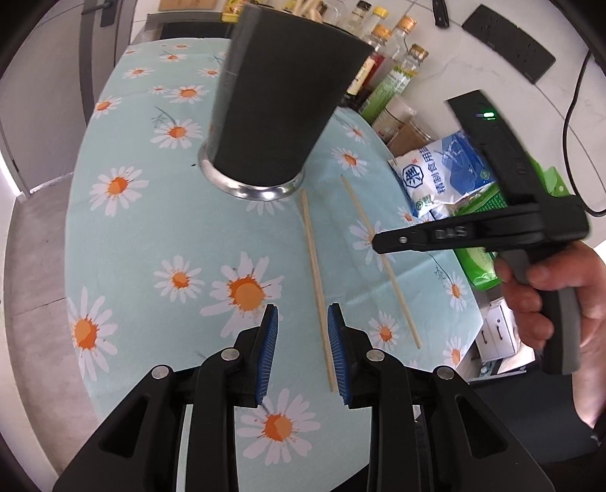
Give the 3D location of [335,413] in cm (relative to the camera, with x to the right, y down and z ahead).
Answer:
(2.5, 12.7, 15.3)

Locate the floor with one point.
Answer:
[34,265]

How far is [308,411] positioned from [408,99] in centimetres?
52.0

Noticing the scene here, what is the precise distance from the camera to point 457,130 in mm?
308

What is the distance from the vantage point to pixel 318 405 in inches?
5.97

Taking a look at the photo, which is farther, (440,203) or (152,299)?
(440,203)

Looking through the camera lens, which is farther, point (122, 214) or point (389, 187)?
point (389, 187)

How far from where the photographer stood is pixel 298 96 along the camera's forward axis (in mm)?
132

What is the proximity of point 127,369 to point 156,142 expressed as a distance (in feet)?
0.725

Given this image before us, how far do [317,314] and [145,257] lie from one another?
146mm

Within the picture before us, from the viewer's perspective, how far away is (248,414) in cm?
13.1

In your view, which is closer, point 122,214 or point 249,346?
point 249,346

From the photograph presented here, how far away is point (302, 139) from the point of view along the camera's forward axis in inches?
6.97

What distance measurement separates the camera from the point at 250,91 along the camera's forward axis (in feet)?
0.422

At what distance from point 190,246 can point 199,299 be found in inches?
1.71

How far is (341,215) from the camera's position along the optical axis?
0.821 feet

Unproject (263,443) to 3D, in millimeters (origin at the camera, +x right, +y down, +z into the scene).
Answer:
(-29, 135, 123)

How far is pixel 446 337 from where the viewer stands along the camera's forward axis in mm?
237

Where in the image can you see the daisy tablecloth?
(152,235)
